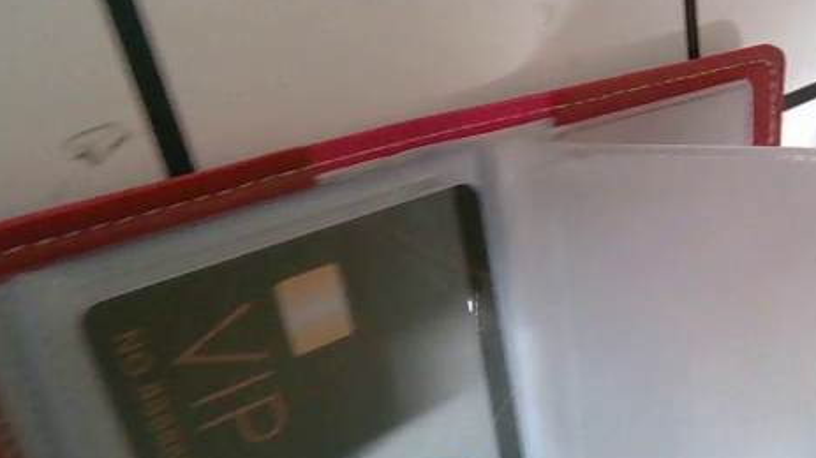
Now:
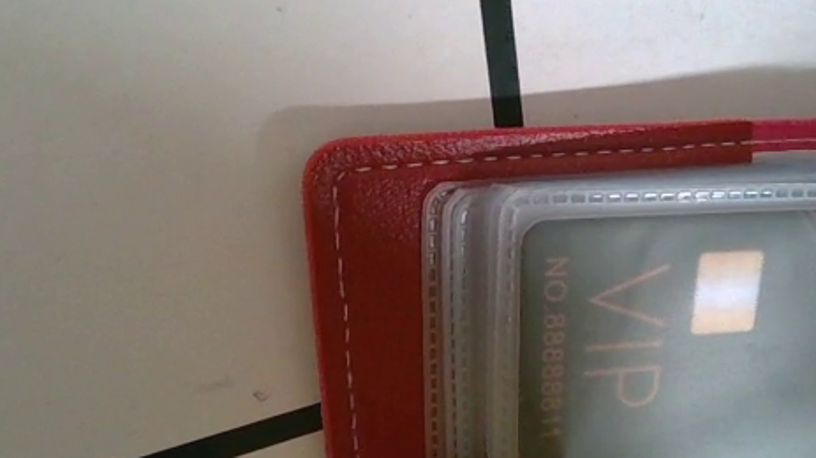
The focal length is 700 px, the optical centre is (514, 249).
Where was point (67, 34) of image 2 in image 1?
out of view
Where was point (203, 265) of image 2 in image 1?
out of view
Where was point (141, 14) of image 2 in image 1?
out of view
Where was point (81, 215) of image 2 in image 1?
out of view
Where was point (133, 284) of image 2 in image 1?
out of view
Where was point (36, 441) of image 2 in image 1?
out of view
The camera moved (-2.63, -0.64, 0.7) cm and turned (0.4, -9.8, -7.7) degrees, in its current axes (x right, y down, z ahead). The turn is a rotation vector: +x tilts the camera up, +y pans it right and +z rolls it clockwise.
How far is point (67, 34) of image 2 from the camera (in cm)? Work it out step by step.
Match in image 1: out of view, so can't triangulate
Depth by eye ≈ 6.7 cm
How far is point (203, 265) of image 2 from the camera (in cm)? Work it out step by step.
Match in image 1: out of view, so can't triangulate
Depth by eye ≈ 7.8 cm
